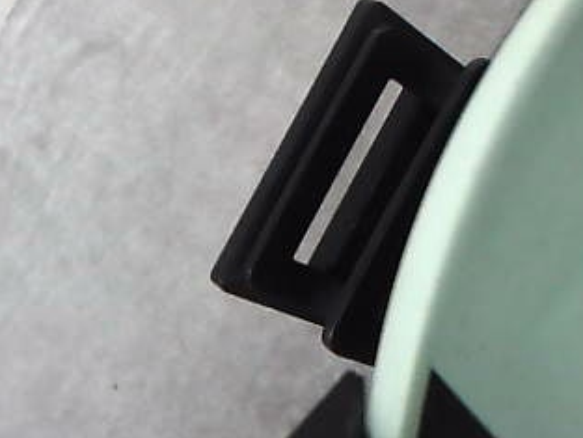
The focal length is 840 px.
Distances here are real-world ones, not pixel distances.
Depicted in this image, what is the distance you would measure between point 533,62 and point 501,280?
0.04 meters

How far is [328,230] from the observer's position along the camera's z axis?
312 millimetres

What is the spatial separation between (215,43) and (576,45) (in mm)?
395

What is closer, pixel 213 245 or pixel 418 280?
pixel 418 280

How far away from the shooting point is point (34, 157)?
0.59m

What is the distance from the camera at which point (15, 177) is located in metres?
0.60

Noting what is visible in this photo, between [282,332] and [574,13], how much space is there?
29.9 cm

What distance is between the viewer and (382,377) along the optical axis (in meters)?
0.10

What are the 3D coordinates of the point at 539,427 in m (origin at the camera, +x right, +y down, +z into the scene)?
(0.038, 0.032, 0.127)

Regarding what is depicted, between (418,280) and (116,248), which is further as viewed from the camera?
(116,248)

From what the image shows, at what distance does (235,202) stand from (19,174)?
0.22 metres

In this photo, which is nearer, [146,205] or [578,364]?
[578,364]

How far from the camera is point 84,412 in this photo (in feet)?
1.52

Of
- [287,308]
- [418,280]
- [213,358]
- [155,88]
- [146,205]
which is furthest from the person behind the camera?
[155,88]

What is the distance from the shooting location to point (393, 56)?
29.9 centimetres

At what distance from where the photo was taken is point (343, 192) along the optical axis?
331 mm

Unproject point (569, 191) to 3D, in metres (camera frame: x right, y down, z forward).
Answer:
(0.040, -0.004, 0.119)

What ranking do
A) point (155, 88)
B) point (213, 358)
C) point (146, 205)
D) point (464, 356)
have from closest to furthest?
point (464, 356) < point (213, 358) < point (146, 205) < point (155, 88)

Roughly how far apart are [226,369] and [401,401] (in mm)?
313

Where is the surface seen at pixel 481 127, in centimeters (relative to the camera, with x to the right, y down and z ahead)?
(2.2, -1.0, 9.4)

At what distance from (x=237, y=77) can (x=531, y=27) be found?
0.38m

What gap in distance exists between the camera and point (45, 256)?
1.770ft

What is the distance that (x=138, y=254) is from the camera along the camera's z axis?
0.48 meters
